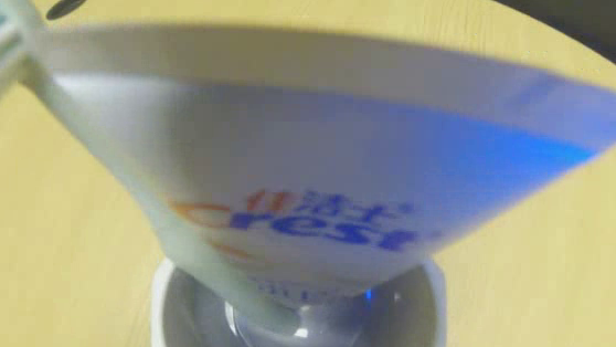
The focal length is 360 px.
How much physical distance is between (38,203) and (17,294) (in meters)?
0.077

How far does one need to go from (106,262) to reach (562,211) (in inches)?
12.18

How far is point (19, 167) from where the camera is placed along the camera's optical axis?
210 mm

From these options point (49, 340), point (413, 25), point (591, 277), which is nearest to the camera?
point (49, 340)

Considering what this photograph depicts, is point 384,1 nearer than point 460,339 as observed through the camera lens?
No

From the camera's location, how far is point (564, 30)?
30.6 cm

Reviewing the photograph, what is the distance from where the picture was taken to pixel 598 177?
21.5cm

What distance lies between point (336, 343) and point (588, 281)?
0.191 m

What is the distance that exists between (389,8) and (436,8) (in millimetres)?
48

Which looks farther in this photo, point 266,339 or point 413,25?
point 413,25

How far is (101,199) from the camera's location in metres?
0.201

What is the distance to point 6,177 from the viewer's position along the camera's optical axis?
8.13 inches

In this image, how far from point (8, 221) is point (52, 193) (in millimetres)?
52

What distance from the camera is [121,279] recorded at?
182 mm

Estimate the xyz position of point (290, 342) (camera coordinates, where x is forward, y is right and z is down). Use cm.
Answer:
(16.5, -0.9, 9.9)

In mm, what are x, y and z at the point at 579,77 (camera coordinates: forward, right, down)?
(257, 260, -120)

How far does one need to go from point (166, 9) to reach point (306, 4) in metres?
0.124

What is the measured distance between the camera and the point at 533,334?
17.2 cm

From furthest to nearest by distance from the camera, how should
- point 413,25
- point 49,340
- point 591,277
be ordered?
point 413,25 > point 591,277 > point 49,340

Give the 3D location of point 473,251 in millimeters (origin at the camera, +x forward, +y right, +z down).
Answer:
(195, 102, 51)

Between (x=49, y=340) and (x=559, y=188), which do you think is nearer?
(x=49, y=340)

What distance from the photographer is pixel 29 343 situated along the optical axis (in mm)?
160

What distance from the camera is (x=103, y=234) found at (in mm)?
192
